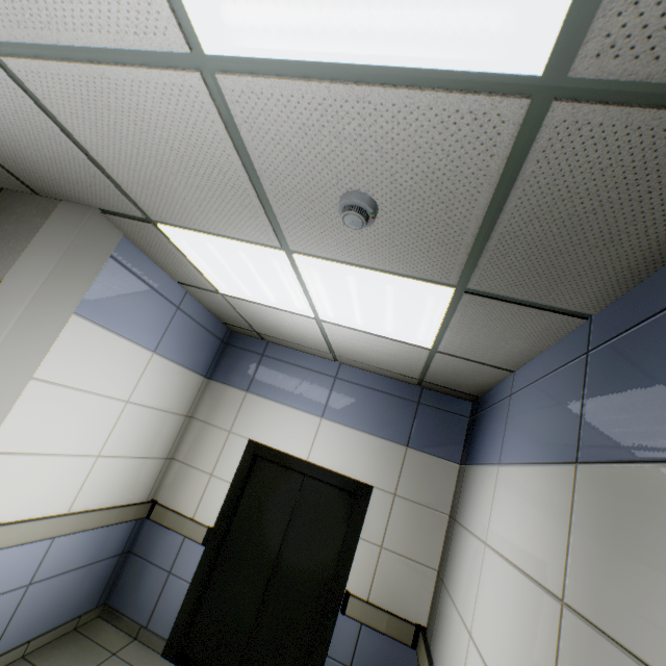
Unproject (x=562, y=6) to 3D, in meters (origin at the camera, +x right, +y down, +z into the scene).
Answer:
(0.46, -0.66, 0.67)

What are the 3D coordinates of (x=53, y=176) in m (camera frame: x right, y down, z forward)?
(-1.75, -0.98, 2.09)

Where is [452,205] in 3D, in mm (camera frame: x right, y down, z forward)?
(443, -474, 1239)

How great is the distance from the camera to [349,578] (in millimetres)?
3262

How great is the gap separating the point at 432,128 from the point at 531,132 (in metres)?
0.27

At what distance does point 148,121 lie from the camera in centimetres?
137

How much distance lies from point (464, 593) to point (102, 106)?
134 inches

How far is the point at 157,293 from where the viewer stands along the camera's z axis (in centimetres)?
308

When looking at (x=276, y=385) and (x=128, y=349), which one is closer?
(x=128, y=349)

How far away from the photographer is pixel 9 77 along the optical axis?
1401mm

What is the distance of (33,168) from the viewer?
81.6 inches

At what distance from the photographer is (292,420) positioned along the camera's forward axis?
390cm

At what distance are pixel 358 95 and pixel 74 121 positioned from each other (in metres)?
1.40

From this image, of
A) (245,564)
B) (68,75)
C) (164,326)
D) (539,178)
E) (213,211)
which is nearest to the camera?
(539,178)

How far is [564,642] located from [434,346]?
1737 mm

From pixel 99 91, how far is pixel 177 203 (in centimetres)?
62

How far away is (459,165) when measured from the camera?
1079 mm

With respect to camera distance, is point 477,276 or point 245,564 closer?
point 477,276

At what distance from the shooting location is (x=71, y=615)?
3104mm

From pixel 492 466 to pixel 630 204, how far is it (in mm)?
1969

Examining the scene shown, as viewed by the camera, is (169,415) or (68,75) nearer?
(68,75)

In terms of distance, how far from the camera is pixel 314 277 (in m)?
2.16

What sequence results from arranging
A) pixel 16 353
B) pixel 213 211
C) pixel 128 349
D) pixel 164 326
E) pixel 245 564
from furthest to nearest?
pixel 245 564 > pixel 164 326 > pixel 128 349 > pixel 16 353 > pixel 213 211
